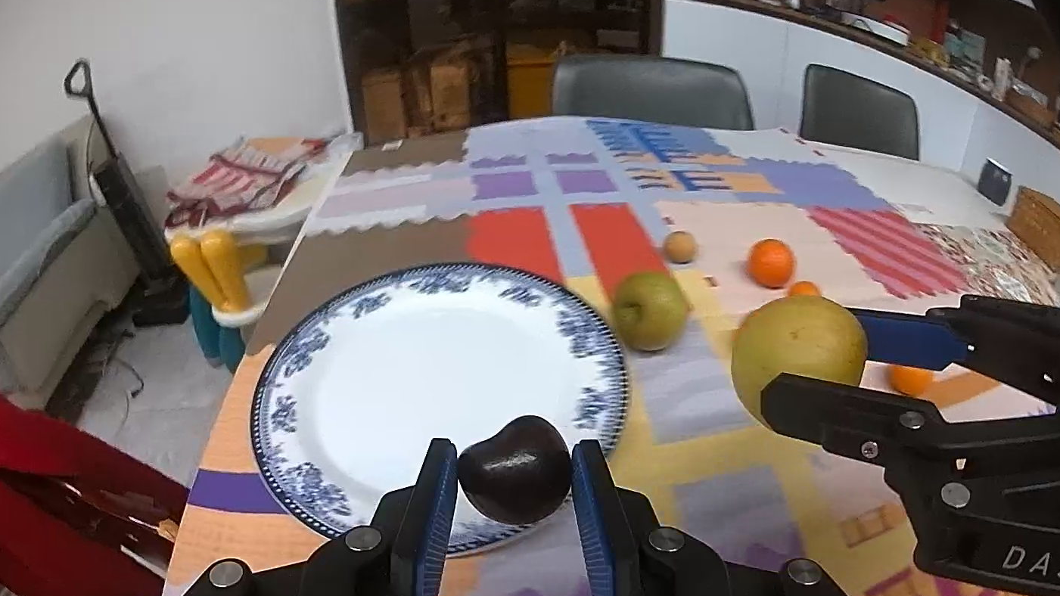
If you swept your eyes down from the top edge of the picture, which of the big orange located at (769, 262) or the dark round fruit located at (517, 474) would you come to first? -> The big orange.
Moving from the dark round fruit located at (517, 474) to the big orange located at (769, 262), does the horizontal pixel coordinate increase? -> Yes.
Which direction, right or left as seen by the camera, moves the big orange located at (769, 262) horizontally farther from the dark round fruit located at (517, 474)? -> Right.
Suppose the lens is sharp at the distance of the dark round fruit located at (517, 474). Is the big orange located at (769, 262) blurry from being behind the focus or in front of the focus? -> Behind the focus.
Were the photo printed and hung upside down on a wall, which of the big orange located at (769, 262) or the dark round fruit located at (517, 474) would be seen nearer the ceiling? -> The dark round fruit.
